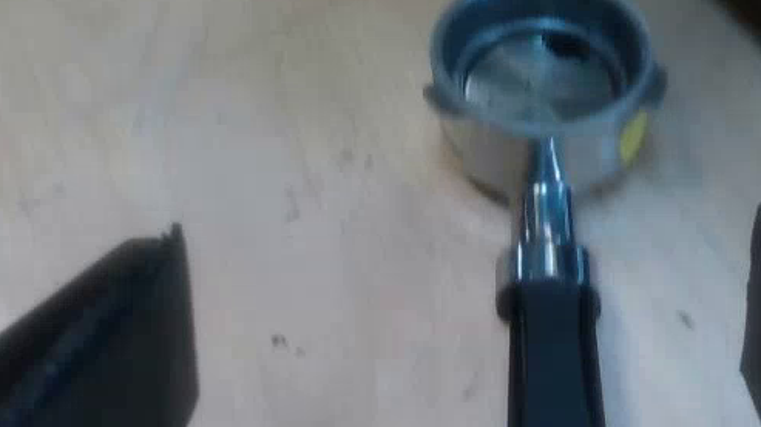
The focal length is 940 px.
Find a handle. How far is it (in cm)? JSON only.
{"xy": [551, 315], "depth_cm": 22.1}
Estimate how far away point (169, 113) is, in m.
0.281
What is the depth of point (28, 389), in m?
0.071
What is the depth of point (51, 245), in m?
0.255
